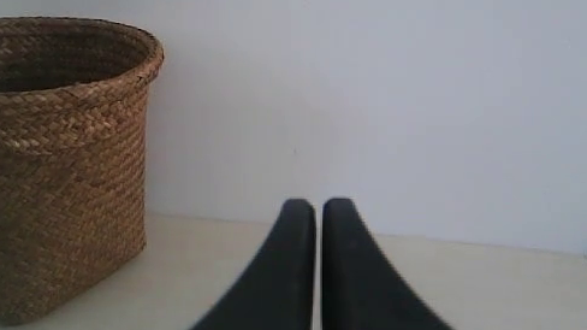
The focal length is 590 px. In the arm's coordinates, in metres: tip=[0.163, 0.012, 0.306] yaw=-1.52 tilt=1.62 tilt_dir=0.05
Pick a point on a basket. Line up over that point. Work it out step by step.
Basket: at (41, 160)
Spot straight below the gripper: below the picture
Gap right in the picture: about -0.216 m
Gap up in the picture: about 0.346 m
Picture right, in the arm's axes = (cos(yaw), sin(yaw)) = (cos(-1.52), sin(-1.52)) = (0.051, -0.999)
Picture up, in the arm's axes = (-sin(yaw), cos(yaw)) = (0.999, 0.051)
Move = gap right * picture right + gap up * picture up = -0.216 * (0.051, -0.999) + 0.346 * (0.999, 0.051) = (0.335, 0.233) m
Target = tip + move = (0.163, 0.012) + (0.335, 0.233) = (0.498, 0.245) m
Length of the move = sqrt(0.335^2 + 0.233^2) = 0.408 m
Lined up already (within 0.02 m)? 0.408 >= 0.02, so no
